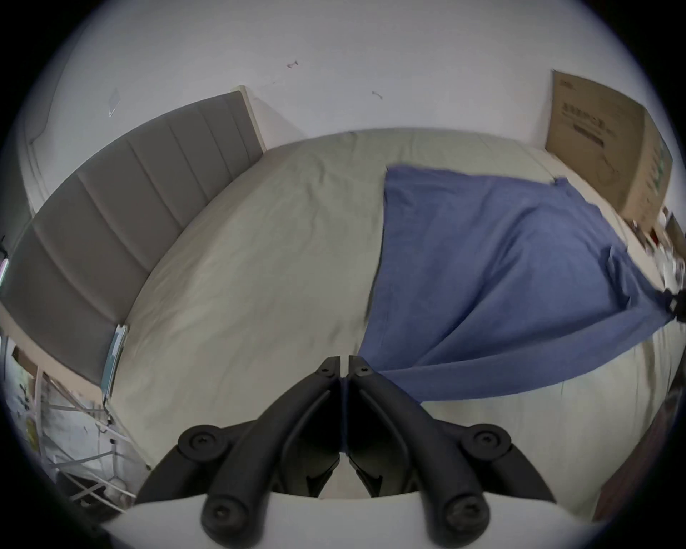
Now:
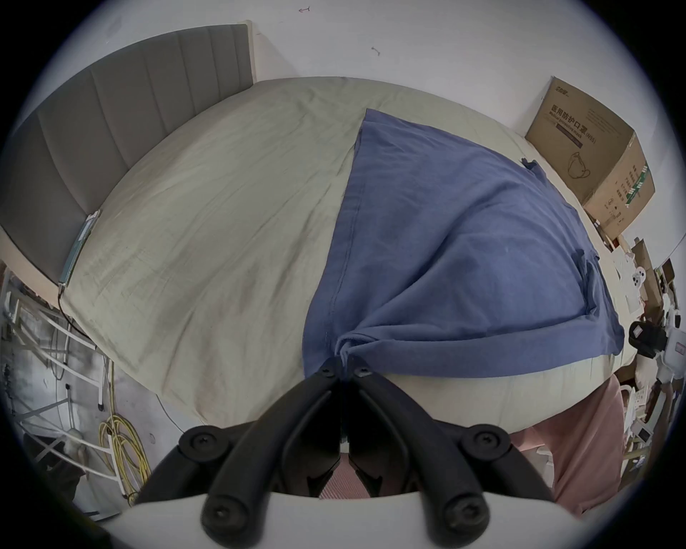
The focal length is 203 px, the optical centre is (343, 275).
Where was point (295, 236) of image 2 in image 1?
hidden
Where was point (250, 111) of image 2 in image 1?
[259, 201]
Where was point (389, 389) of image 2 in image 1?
on the gripper
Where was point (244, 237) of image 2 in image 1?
hidden
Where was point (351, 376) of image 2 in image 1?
on the gripper
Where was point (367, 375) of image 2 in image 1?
on the gripper
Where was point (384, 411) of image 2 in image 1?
on the gripper
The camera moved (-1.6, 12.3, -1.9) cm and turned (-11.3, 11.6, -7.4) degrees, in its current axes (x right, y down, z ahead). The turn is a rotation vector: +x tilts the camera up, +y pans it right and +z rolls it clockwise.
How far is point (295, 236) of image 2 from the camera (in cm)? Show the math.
Match in image 1: hidden, so can't triangulate
Depth ≈ 17.3 cm
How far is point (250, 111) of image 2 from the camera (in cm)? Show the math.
Match in image 1: (259, 201)
Lens distortion: too large to triangulate
Depth ≈ 34.9 cm
